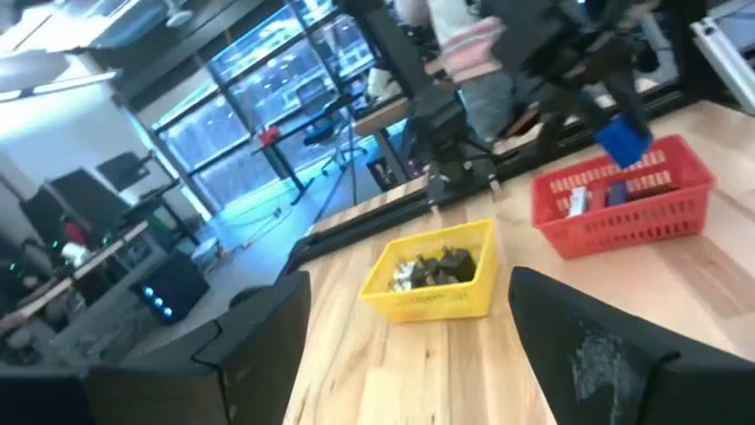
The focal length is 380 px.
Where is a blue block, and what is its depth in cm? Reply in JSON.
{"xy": [625, 145], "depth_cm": 30.7}
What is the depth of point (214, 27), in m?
4.17
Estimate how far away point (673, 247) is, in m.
0.35
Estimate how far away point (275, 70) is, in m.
4.32
